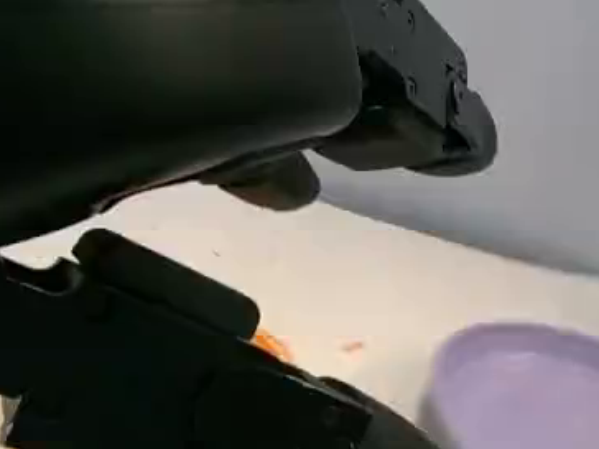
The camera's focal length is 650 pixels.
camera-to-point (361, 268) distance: 18 inches
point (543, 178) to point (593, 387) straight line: 9 inches
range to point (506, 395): 13 inches
